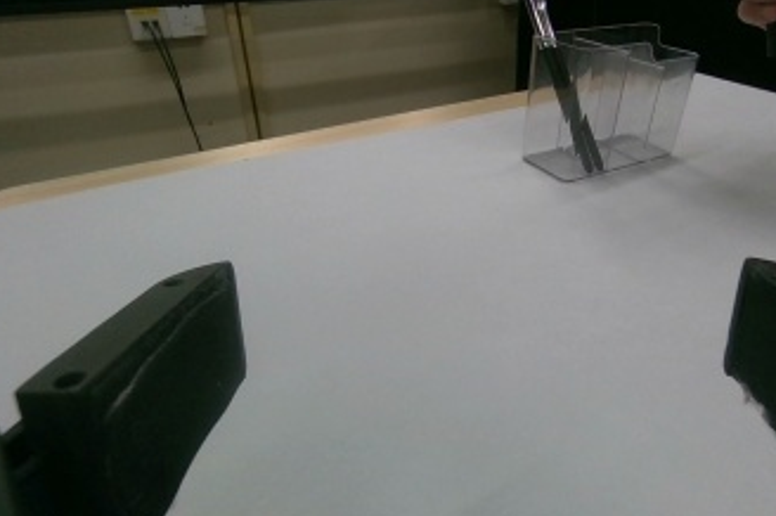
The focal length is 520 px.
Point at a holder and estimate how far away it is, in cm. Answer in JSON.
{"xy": [630, 74], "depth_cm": 37.1}
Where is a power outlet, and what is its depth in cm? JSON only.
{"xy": [180, 20], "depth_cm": 126.6}
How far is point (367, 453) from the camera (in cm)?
19.7
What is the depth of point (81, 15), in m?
1.159
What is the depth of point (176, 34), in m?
1.274
